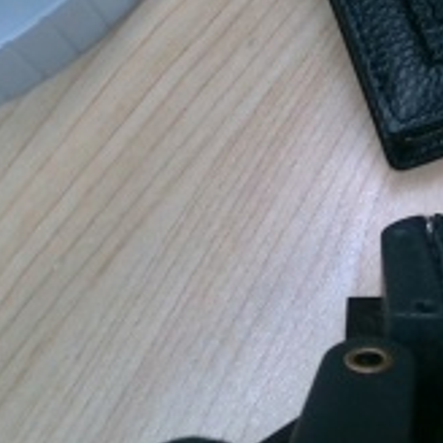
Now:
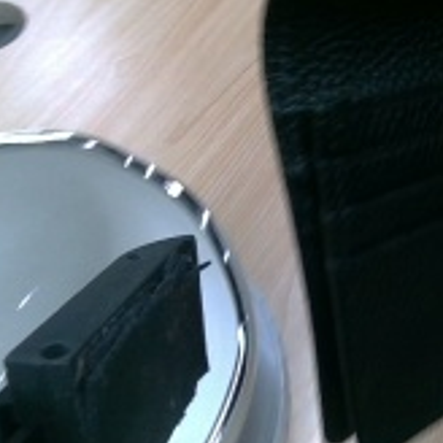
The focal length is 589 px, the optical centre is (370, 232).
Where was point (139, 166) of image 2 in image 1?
out of view
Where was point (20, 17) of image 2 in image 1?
out of view
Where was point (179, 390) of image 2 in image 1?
on the gripper
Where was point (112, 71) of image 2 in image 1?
out of view
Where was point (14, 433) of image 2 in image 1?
on the gripper
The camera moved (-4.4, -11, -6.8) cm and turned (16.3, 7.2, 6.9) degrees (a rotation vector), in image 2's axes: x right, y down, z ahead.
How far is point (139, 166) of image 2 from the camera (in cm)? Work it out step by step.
Match in image 1: out of view, so can't triangulate
Depth by eye: about 18.5 cm
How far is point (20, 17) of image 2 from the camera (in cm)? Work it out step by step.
Match in image 1: out of view, so can't triangulate
Depth by eye: about 36.0 cm
